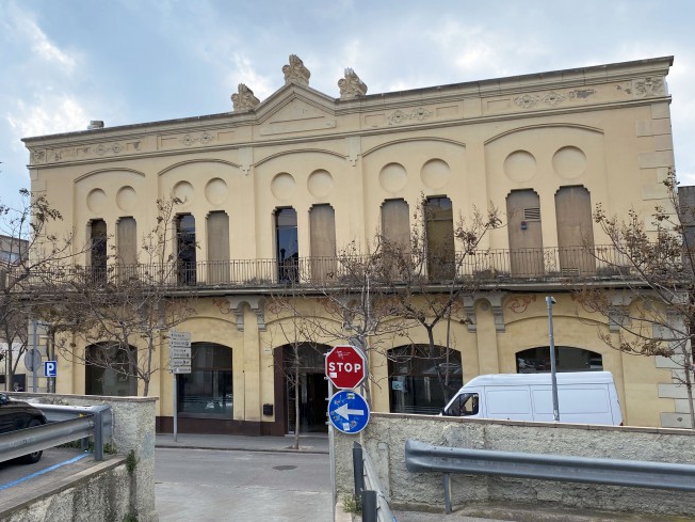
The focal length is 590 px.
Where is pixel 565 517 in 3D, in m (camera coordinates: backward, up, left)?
(-6.74, -2.99, -2.54)

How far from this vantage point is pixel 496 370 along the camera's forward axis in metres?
19.4

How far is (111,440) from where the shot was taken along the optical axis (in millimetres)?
8095

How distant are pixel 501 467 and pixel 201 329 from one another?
57.2 ft

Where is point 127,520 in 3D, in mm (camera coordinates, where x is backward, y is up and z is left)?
(-7594, -3436, 2920)

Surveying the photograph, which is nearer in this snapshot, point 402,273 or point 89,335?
point 402,273

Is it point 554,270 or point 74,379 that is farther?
point 74,379

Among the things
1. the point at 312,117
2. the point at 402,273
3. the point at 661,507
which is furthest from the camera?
the point at 312,117

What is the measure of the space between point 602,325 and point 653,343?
4204mm

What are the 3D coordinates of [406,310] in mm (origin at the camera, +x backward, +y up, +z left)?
(-18415, -1550, -1863)

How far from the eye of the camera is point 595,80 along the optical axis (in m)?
19.7

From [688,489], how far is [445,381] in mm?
13269

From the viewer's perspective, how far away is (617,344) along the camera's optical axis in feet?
60.0

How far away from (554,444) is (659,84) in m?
16.3

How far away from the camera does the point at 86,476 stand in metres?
6.74

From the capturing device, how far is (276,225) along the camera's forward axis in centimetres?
2271

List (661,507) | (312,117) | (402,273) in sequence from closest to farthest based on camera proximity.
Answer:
(661,507) → (402,273) → (312,117)

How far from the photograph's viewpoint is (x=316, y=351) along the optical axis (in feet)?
72.7

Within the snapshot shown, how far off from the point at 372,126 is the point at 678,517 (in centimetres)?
1725

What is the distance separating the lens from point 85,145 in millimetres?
24675

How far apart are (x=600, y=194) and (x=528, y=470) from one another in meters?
15.0

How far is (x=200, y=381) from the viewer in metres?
22.9

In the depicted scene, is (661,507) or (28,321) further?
(28,321)
